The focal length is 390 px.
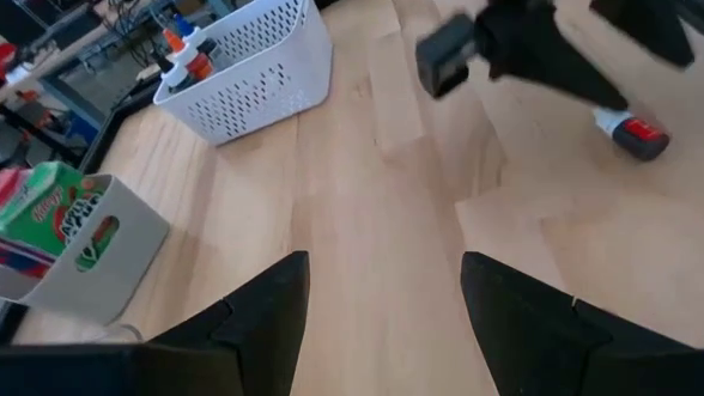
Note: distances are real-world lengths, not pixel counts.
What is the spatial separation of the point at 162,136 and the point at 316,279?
1.415 feet

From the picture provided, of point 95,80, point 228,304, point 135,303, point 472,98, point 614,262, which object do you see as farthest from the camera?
point 95,80

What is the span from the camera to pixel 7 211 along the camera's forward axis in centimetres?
34.2

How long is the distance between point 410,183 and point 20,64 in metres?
2.797

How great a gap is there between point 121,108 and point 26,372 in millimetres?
813

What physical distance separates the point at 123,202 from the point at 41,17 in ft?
18.497

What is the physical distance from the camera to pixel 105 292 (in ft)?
1.226

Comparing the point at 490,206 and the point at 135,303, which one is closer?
the point at 490,206

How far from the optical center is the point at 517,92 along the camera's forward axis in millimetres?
321

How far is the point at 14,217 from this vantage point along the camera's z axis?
32.5cm

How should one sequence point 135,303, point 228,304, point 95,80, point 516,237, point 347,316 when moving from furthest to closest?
point 95,80 → point 135,303 → point 347,316 → point 516,237 → point 228,304

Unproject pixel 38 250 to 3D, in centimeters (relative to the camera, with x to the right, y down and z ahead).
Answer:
(-28.1, 4.7, 34.4)

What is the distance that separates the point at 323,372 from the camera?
252 mm

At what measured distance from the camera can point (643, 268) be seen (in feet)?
0.674

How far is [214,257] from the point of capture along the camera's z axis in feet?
1.222

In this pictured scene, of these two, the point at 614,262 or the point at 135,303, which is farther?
the point at 135,303

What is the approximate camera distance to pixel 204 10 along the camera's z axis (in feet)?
12.363

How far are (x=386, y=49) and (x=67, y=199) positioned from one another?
1.190 feet

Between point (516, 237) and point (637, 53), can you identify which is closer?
point (516, 237)

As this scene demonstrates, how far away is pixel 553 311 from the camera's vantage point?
0.068 meters

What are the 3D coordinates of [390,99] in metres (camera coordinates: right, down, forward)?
(0.039, -0.099, 0.393)

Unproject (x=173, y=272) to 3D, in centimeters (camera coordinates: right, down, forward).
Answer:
(-18.1, 7.5, 38.9)

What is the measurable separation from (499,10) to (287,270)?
0.679 feet
